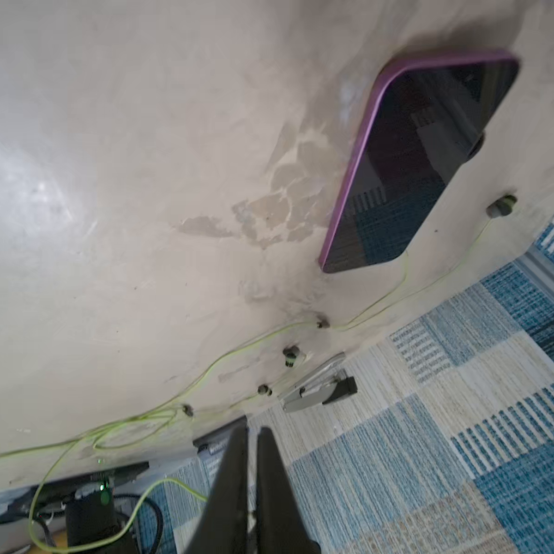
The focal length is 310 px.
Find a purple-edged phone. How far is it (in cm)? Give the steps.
Pixel: (421, 163)
Opposite edges: (349, 270), (459, 51)
Apparent span = sqrt((459 - 349)^2 + (270 - 51)^2) = 245 px
Real span ≈ 14.7 cm
Depth = focal length * real span / apparent span = 310 * 14.7 / 245 = 18.6 cm
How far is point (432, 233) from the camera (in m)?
0.287
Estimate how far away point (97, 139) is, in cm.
10.5
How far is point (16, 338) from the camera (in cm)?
16.1
